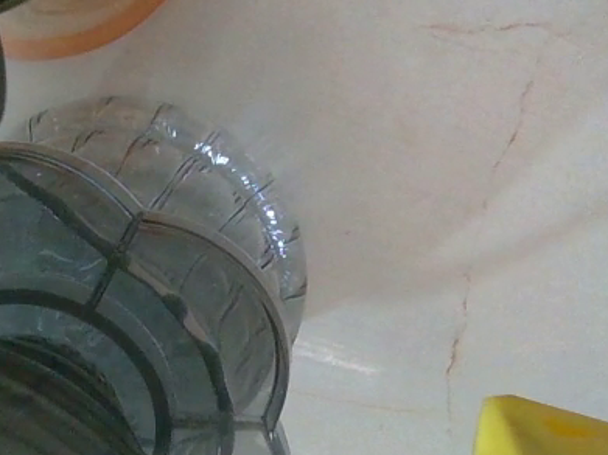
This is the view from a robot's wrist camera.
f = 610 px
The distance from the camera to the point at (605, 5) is 7.4 inches.
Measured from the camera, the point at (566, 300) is 8.4 inches away.
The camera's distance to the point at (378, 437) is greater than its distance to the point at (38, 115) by 1.5 inches.
